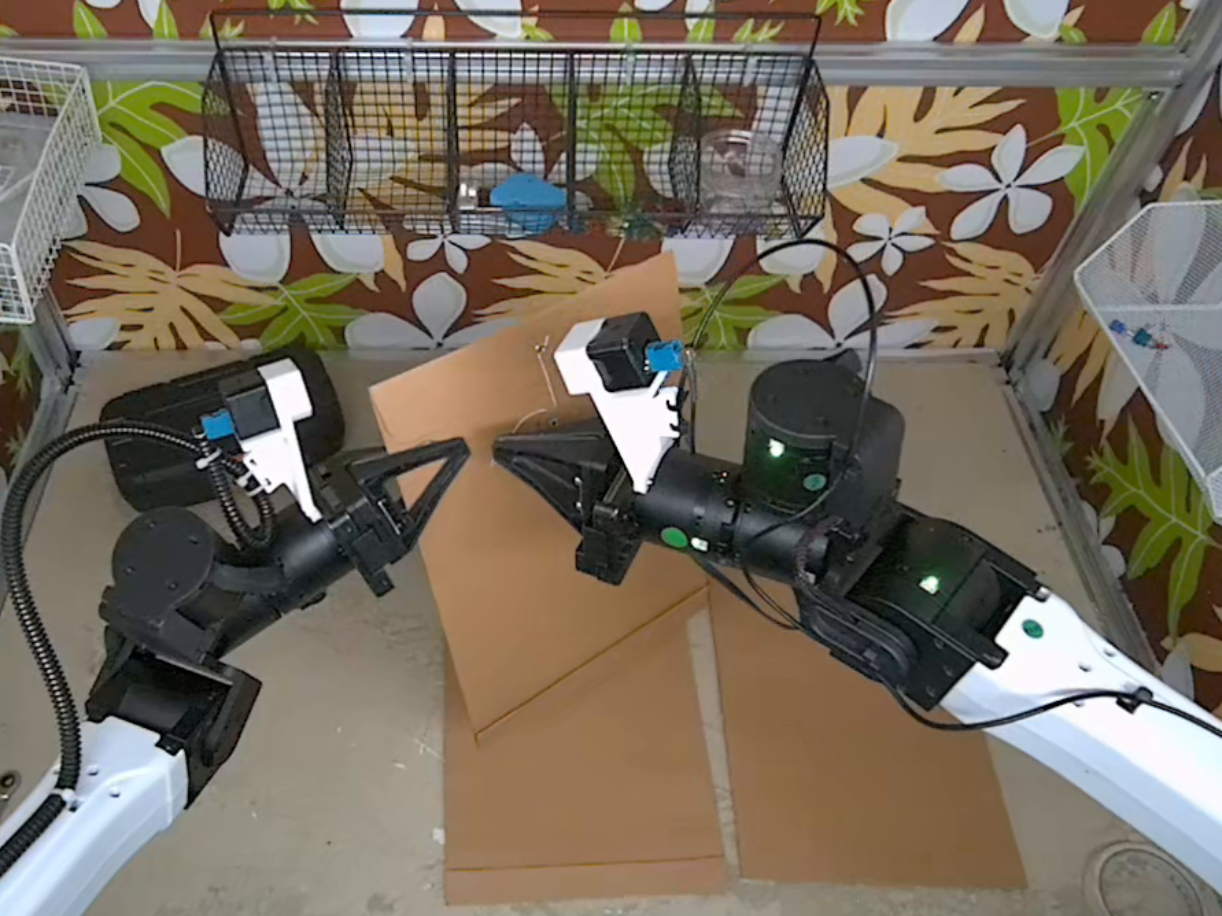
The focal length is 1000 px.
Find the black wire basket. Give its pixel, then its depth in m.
(466, 125), 0.991 m
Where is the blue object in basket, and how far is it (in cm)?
(528, 202), 95.8 cm
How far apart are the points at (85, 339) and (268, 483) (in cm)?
76.0
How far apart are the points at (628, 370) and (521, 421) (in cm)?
17.5
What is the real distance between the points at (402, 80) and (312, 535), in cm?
52.6
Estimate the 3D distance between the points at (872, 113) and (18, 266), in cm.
81.3
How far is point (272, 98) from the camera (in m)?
0.963
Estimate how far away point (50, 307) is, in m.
1.200
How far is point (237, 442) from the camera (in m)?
0.586
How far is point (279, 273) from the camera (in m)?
1.180
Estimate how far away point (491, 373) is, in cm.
63.8
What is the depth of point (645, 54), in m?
0.933
